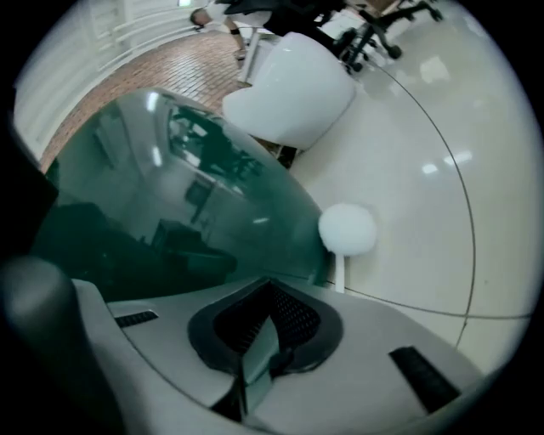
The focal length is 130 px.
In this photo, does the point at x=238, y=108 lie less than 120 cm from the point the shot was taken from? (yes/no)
yes
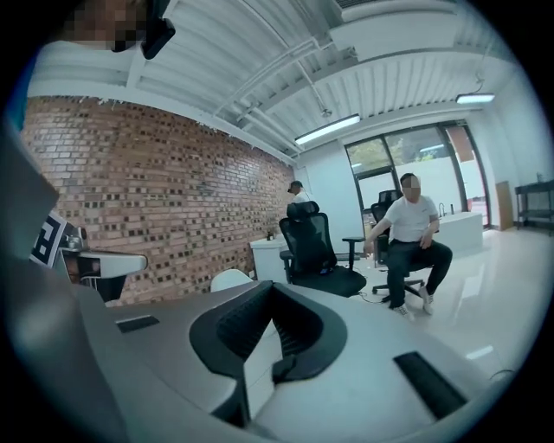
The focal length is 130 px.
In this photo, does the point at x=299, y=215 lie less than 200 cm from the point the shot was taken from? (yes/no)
yes
